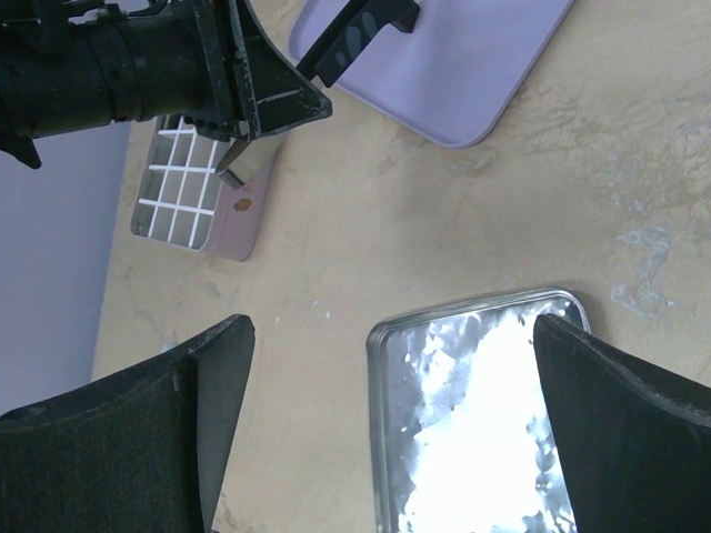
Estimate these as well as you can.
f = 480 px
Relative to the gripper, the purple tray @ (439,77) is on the right.
